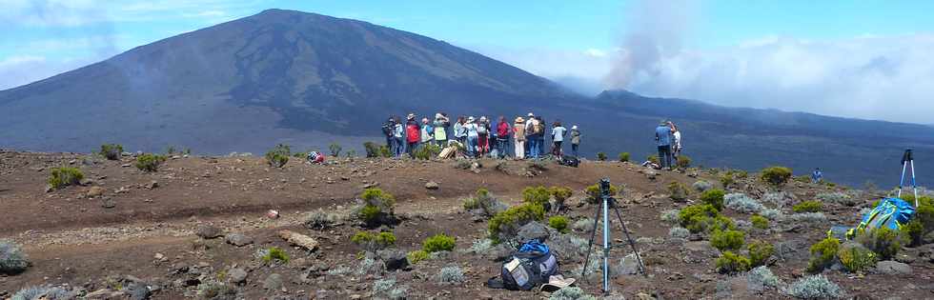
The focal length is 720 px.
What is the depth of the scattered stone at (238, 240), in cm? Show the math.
Endpoints: (224, 239), (252, 240)
Physical span ≈ 39.5 cm
Span in the image = √((252 − 224)² + (240 − 239)²) = 28 px
Distance = focal length × physical span ÷ span in the image = 720 × 39.5 ÷ 28 = 1015.7 cm
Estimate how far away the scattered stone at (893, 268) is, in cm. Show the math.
Endpoints: (875, 267), (911, 267)
Physical span ≈ 33.5 cm
Span in the image = 911 − 875 = 36 px
Distance = focal length × physical span ÷ span in the image = 720 × 33.5 ÷ 36 = 670.0 cm
